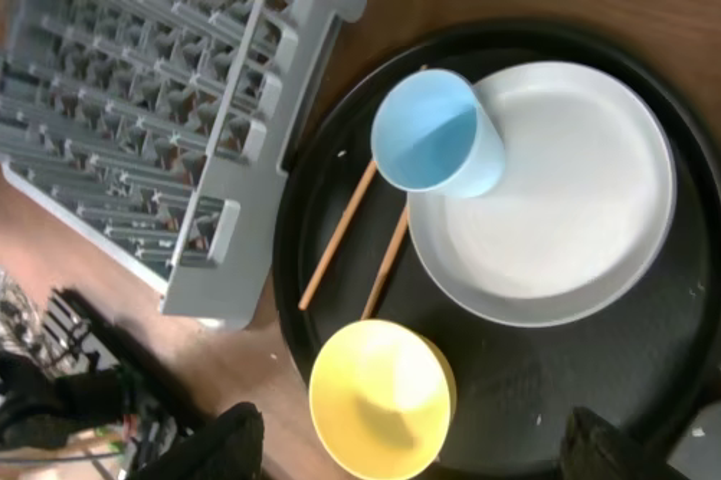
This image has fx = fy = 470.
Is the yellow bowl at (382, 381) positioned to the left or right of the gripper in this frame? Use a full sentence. The side of the gripper that the yellow bowl at (382, 381) is on is the left.
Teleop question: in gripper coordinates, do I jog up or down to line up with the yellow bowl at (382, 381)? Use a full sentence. In the gripper frame, the vertical direction toward the yellow bowl at (382, 381) is down.
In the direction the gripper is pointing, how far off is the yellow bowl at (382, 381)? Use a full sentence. Depth-wise, along the approach, the yellow bowl at (382, 381) lies in front of the fingers by 24.1 centimetres.
